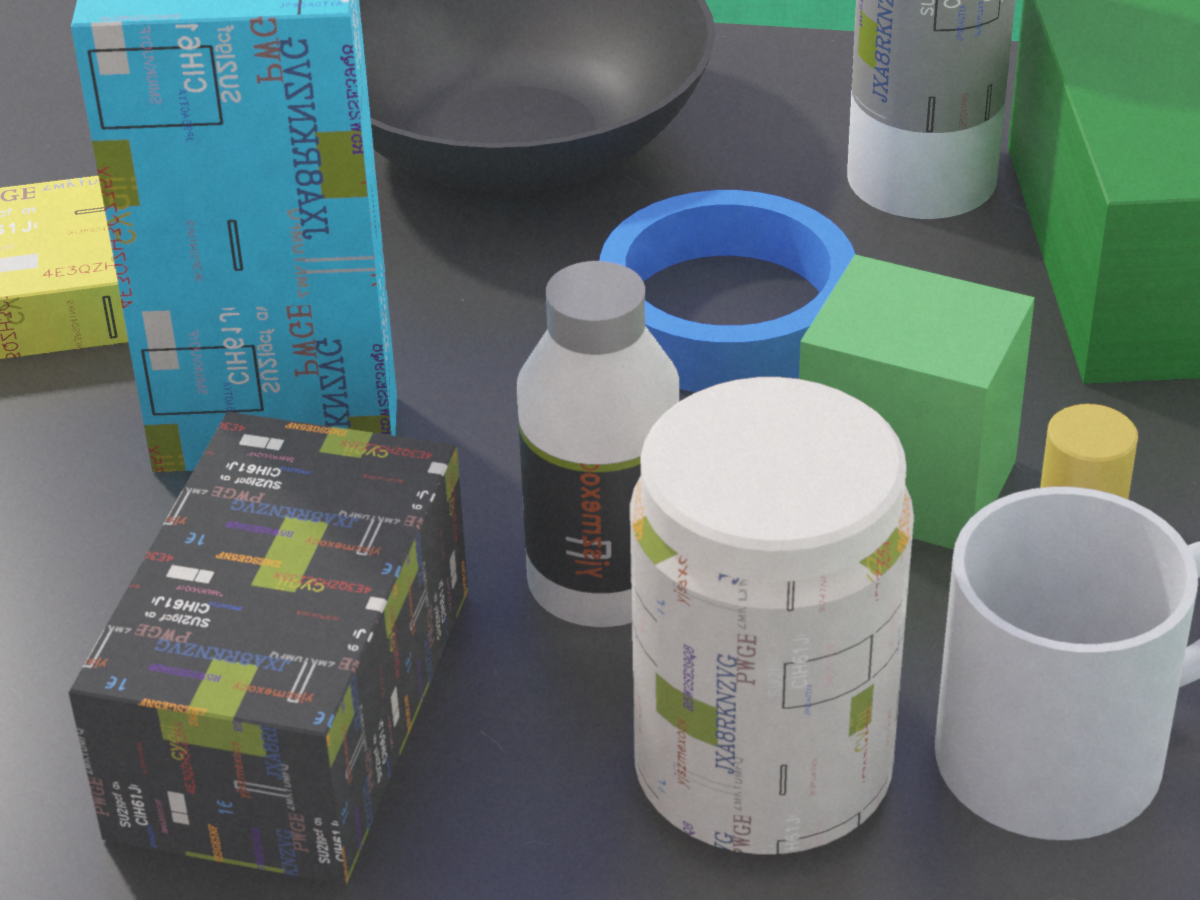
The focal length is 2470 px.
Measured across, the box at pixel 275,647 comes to ten centimetres.
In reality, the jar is eight centimetres wide.
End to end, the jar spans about fourteen centimetres.
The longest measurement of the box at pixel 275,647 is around fourteen centimetres.
